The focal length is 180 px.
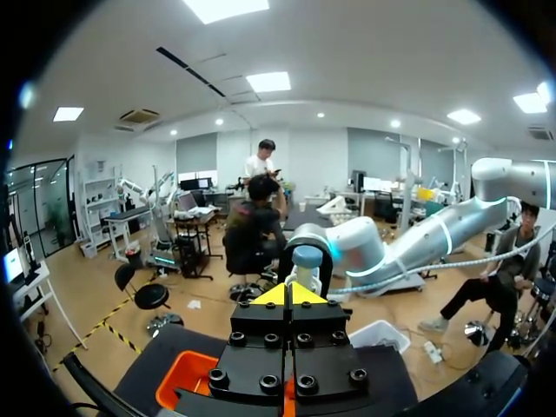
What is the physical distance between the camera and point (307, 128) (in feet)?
14.950

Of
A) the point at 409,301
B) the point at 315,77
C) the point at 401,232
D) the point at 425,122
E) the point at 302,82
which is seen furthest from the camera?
the point at 425,122

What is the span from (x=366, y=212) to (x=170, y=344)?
4916 millimetres

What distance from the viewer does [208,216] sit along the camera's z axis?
6.351ft

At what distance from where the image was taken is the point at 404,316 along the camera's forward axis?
1272mm

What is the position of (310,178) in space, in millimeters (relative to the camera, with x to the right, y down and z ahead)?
(635, -1044, 4867)

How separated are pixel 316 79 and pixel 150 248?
12.056 feet

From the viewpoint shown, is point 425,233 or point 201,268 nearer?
point 425,233

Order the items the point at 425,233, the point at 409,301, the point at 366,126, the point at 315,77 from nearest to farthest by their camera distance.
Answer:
the point at 425,233 < the point at 409,301 < the point at 315,77 < the point at 366,126

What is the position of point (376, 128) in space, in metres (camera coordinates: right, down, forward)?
(2.435, -2.428, 4.175)

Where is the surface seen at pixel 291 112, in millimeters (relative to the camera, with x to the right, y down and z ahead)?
(96, -2258, 3519)

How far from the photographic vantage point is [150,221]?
4137 millimetres

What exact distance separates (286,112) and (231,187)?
2067 millimetres

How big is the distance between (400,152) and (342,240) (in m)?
5.606

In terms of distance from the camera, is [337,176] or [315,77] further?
[337,176]

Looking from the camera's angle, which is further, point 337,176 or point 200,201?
point 337,176

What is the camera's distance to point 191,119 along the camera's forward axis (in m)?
3.194

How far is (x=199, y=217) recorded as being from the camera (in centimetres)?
184.5

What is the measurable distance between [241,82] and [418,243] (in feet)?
9.666

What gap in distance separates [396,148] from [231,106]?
453.9 cm

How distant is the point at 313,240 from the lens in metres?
0.231

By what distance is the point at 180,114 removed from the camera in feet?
9.758

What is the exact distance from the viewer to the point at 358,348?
1.221ft
